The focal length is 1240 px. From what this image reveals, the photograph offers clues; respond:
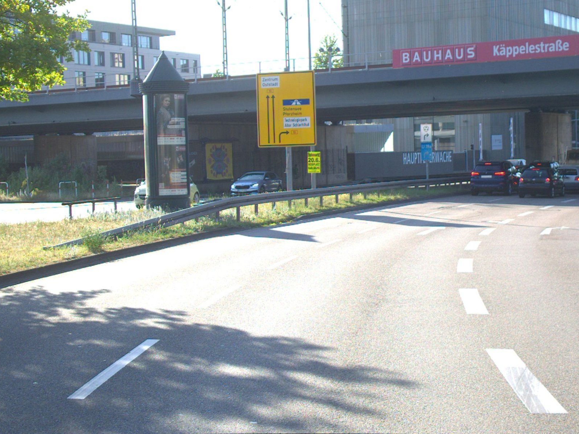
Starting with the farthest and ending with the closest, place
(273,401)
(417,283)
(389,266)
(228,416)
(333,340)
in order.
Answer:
(389,266) > (417,283) > (333,340) > (273,401) > (228,416)

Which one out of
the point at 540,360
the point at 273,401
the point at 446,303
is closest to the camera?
the point at 273,401

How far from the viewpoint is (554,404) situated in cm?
892

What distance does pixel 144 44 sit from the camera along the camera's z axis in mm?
77357

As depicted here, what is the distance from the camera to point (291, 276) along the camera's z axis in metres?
19.7

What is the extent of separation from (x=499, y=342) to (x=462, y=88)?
56.4m

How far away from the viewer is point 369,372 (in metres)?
10.4

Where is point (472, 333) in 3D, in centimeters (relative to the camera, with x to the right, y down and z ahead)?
(192, 122, 1304)

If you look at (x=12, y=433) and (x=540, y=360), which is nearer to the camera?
(x=12, y=433)

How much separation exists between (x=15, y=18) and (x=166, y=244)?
6.11 m

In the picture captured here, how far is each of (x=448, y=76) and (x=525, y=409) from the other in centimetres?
5783

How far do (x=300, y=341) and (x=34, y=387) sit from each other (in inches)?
140

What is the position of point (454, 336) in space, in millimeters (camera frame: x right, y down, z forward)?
(1696, 1223, 12725)

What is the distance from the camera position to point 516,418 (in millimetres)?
8372

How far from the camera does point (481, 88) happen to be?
219 ft

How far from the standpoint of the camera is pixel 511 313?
15018 millimetres

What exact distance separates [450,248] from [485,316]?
1287 cm

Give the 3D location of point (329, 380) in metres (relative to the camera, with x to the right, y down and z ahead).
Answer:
(0.33, 1.30, 9.98)

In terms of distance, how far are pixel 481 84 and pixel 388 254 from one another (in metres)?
43.5

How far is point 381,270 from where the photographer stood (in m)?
21.0

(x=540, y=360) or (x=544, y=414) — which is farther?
(x=540, y=360)

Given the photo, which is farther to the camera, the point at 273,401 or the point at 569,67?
the point at 569,67

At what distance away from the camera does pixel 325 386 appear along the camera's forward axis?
31.3 ft
